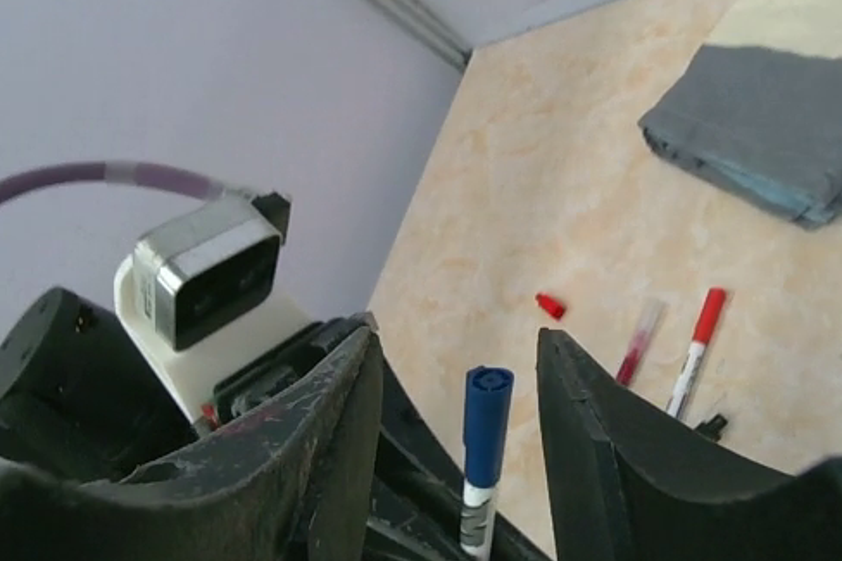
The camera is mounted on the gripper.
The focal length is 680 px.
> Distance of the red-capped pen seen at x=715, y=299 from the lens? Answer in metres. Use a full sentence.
The distance between the lens and the red-capped pen seen at x=715, y=299 is 0.480 m.
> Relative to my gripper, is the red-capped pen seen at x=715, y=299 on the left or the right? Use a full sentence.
The red-capped pen seen at x=715, y=299 is positioned to the gripper's right.
